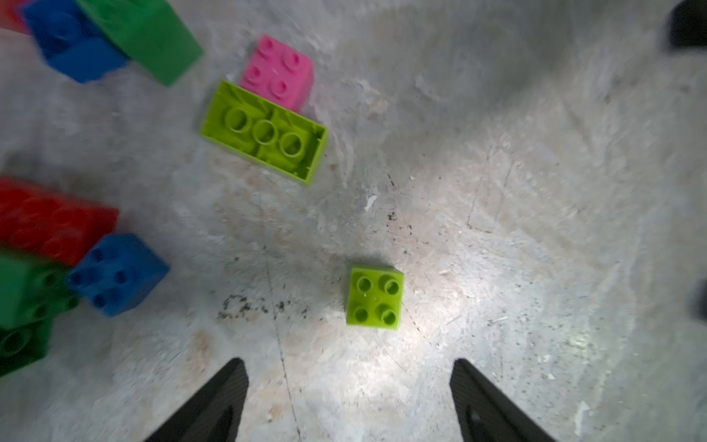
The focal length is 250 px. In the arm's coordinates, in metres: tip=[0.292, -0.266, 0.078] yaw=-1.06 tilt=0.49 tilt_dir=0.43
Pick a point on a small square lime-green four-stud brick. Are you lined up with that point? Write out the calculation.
Small square lime-green four-stud brick: at (376, 284)
Where the gripper would land: (345, 320)
Offset right in the image ~ 0.018 m
Offset up in the image ~ 0.020 m
Image right, in the arm's axes = (cos(yaw), sin(yaw)) = (cos(-1.06), sin(-1.06)) = (0.489, -0.872)
Image up, in the arm's axes = (-sin(yaw), cos(yaw)) = (0.872, 0.489)
Move = offset right * image right + offset up * image up = 0.018 * (0.489, -0.872) + 0.020 * (0.872, 0.489) = (0.026, -0.006) m
New position = tip + move = (0.292, -0.266) + (0.026, -0.006) = (0.318, -0.272) m
Length of the move = sqrt(0.026**2 + (-0.006)**2) = 0.027 m
Lined up (within 0.02 m)? 0.027 >= 0.02, so no
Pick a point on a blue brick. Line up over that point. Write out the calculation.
Blue brick: at (116, 275)
Where the gripper would land: (345, 320)
Offset right in the image ~ -0.127 m
Offset up in the image ~ 0.027 m
Image right, in the arm's axes = (cos(yaw), sin(yaw)) = (cos(-1.06), sin(-1.06)) = (0.489, -0.872)
Image up, in the arm's axes = (-sin(yaw), cos(yaw)) = (0.872, 0.489)
Move = offset right * image right + offset up * image up = -0.127 * (0.489, -0.872) + 0.027 * (0.872, 0.489) = (-0.039, 0.124) m
New position = tip + move = (0.292, -0.266) + (-0.039, 0.124) = (0.253, -0.142) m
Length of the move = sqrt((-0.039)**2 + 0.124**2) = 0.130 m
Already lined up (within 0.02 m)? 0.130 >= 0.02, so no
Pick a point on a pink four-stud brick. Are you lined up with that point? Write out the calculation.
Pink four-stud brick: at (278, 77)
Where the gripper would land: (345, 320)
Offset right in the image ~ -0.040 m
Offset up in the image ~ 0.134 m
Image right, in the arm's axes = (cos(yaw), sin(yaw)) = (cos(-1.06), sin(-1.06)) = (0.489, -0.872)
Image up, in the arm's axes = (-sin(yaw), cos(yaw)) = (0.872, 0.489)
Move = offset right * image right + offset up * image up = -0.040 * (0.489, -0.872) + 0.134 * (0.872, 0.489) = (0.097, 0.100) m
New position = tip + move = (0.292, -0.266) + (0.097, 0.100) = (0.389, -0.166) m
Length of the move = sqrt(0.097**2 + 0.100**2) = 0.139 m
Lined up (within 0.02 m)? 0.139 >= 0.02, so no
